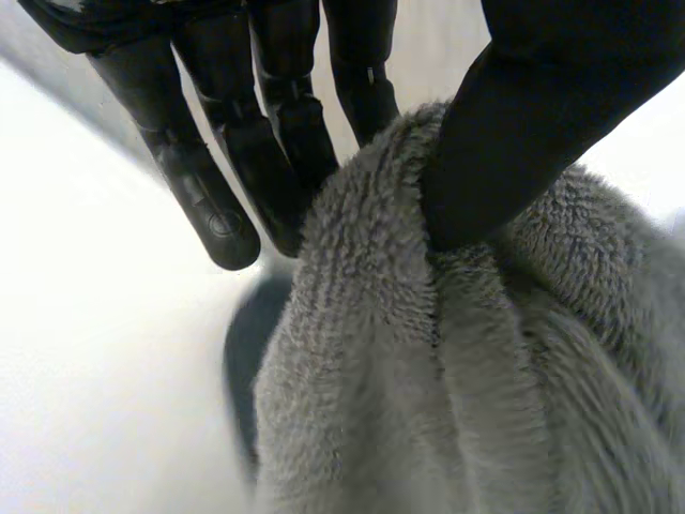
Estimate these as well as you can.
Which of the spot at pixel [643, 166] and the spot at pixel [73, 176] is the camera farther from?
The spot at pixel [73, 176] is further away.

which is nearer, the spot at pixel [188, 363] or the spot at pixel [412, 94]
The spot at pixel [188, 363] is in front.

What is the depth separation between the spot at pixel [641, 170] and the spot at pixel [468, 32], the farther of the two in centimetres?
Estimated 12.9 cm.

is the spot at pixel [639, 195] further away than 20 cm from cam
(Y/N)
Y

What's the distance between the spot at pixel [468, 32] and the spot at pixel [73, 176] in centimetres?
Approximately 47.4 cm.

